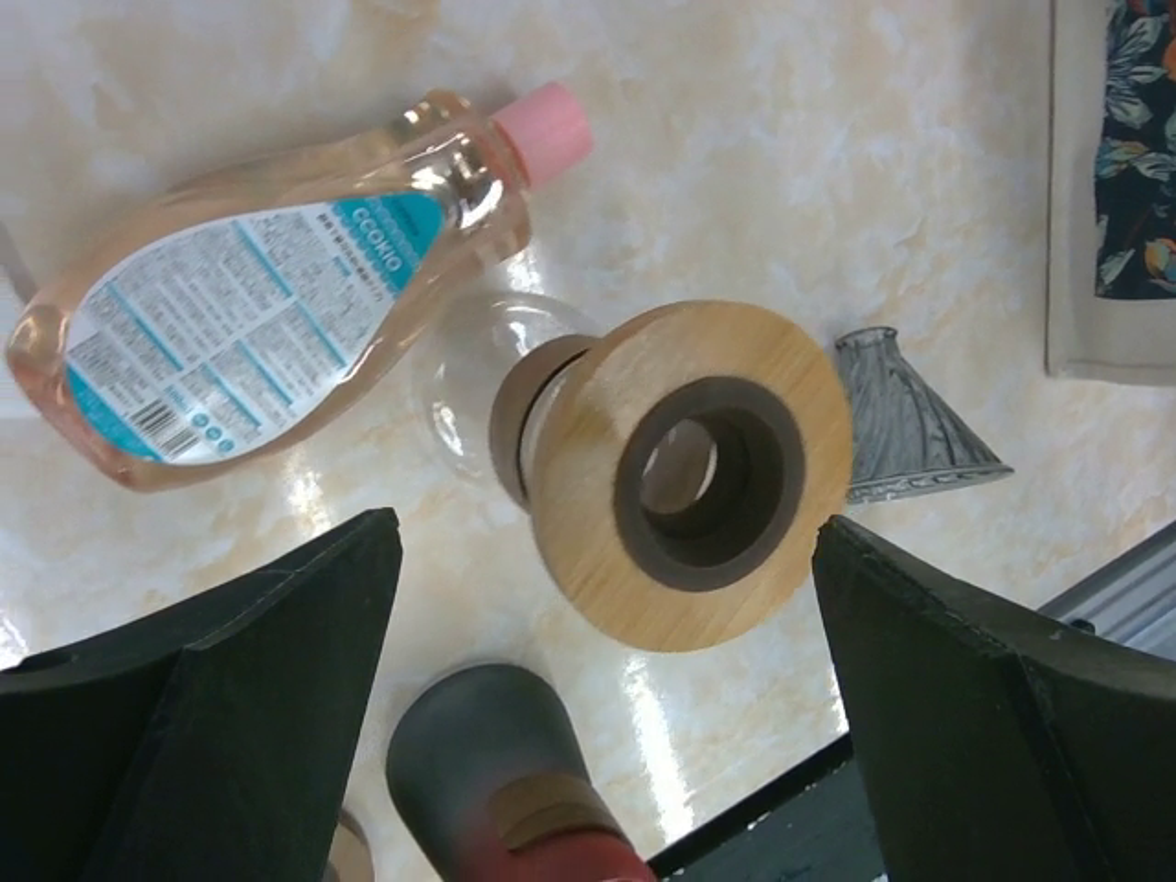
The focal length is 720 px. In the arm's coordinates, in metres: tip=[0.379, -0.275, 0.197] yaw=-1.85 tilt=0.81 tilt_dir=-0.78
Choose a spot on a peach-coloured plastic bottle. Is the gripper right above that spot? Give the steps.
Peach-coloured plastic bottle: at (254, 298)
Spot straight below the gripper: (546, 499)
Gap right in the image ≈ -0.060 m
Gap up in the image ≈ 0.050 m
Image right, in the arm's axes = (cos(yaw), sin(yaw)) = (cos(-1.85), sin(-1.85)) = (-0.276, -0.961)
Image up, in the arm's axes = (-sin(yaw), cos(yaw)) = (0.961, -0.276)
Move = gap right × image right + gap up × image up = -0.060 × (-0.276, -0.961) + 0.050 × (0.961, -0.276) = (0.065, 0.044) m
Target = tip + move = (0.379, -0.275) + (0.065, 0.044) = (0.444, -0.231) m
Distance to move = √(0.065² + 0.044²) = 0.078 m
Lined up (within 0.02 m)? 0.078 ≥ 0.02, so no
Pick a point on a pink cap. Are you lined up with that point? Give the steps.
Pink cap: at (544, 124)
Spot straight below the gripper: (546, 499)
Gap right in the image ≈ 0.041 m
Gap up in the image ≈ 0.112 m
Image right, in the arm's axes = (cos(yaw), sin(yaw)) = (cos(-1.85), sin(-1.85)) = (-0.276, -0.961)
Image up, in the arm's axes = (-sin(yaw), cos(yaw)) = (0.961, -0.276)
Move = gap right × image right + gap up × image up = 0.041 × (-0.276, -0.961) + 0.112 × (0.961, -0.276) = (0.096, -0.070) m
Target = tip + move = (0.379, -0.275) + (0.096, -0.070) = (0.475, -0.345) m
Distance to move = √(0.096² + (-0.070)²) = 0.119 m
Lined up (within 0.02 m)? 0.119 ≥ 0.02, so no
